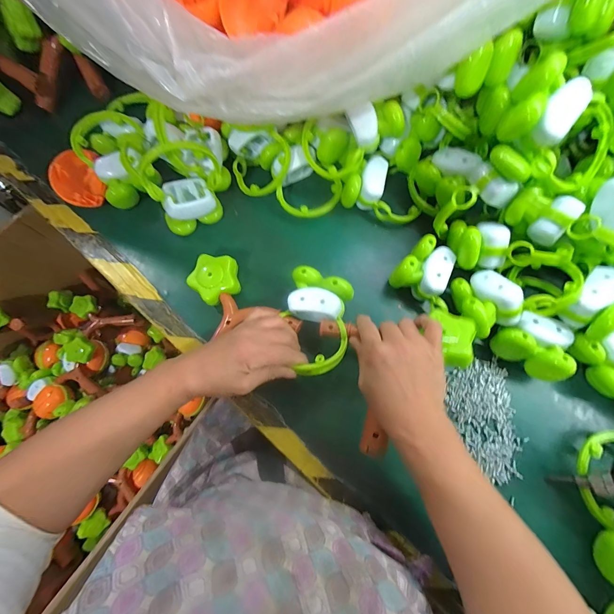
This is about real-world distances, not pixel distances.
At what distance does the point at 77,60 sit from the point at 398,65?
0.560 metres

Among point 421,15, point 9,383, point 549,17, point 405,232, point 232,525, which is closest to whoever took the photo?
point 232,525

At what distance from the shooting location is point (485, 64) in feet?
1.035

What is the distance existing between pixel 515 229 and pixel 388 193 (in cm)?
18.5

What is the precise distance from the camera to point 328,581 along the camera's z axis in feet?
0.661

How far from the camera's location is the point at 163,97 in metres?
0.282

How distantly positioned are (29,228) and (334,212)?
901mm

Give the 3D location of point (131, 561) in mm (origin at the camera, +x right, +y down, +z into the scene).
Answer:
(-114, 165, 193)

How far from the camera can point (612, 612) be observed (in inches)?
11.76

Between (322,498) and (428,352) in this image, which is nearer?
(428,352)

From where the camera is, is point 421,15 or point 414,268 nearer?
point 421,15

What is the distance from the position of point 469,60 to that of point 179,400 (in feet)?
1.526

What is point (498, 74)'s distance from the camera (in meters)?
0.336

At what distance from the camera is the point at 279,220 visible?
0.439 m

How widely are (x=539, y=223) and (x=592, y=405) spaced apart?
0.238 meters

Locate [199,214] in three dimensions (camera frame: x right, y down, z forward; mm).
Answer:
(-158, -136, 437)

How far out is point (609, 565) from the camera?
0.996 feet

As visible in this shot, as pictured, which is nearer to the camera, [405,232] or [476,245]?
[476,245]

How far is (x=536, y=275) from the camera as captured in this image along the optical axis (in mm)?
426

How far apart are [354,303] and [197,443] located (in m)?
0.316

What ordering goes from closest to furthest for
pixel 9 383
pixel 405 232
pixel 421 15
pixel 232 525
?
1. pixel 232 525
2. pixel 421 15
3. pixel 405 232
4. pixel 9 383

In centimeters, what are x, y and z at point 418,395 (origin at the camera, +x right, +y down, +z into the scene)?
(10.1, 8.0, 27.0)

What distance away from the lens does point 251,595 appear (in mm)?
185
